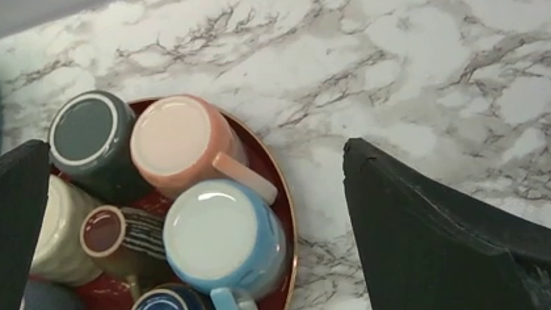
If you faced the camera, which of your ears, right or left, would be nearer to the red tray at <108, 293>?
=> right
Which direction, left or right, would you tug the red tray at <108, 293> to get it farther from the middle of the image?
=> left
